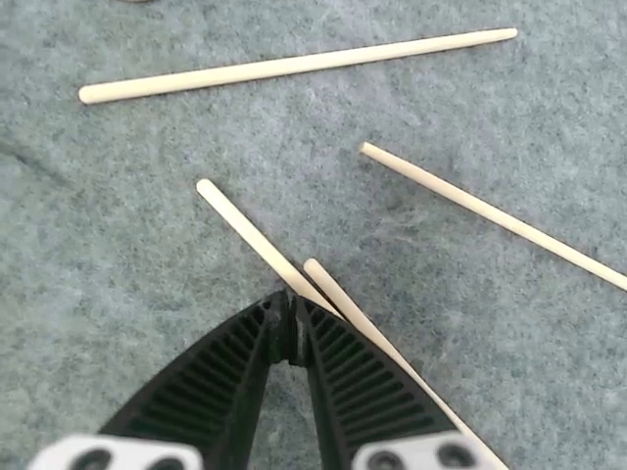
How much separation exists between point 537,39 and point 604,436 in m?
0.193

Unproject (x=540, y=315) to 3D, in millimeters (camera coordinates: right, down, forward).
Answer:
(95, 35, 194)

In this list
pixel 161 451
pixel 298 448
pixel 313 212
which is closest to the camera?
pixel 161 451

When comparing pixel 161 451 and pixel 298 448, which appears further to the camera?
pixel 298 448

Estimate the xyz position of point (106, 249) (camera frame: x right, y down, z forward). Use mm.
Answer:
(-68, 4, 140)

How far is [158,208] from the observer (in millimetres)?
148

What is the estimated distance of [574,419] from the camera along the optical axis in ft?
0.621

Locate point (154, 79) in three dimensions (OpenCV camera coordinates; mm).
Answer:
(-58, -54, 153)

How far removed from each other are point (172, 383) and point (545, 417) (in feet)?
0.531

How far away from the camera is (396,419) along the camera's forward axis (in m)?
0.085

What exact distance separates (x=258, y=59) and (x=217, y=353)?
0.118 m

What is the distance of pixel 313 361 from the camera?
109 millimetres

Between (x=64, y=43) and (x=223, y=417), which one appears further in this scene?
(x=64, y=43)

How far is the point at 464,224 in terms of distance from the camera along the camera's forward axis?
189 millimetres

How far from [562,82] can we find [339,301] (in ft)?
0.559

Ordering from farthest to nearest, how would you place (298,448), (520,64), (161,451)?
(520,64) > (298,448) > (161,451)

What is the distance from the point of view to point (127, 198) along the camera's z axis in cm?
14.5

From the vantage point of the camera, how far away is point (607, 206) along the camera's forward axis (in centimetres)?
22.2

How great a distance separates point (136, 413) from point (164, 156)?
0.312 feet

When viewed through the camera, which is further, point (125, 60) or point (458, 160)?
point (458, 160)

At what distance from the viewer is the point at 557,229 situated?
0.207m

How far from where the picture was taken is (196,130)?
0.158 meters

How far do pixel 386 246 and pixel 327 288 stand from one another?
1.25 inches
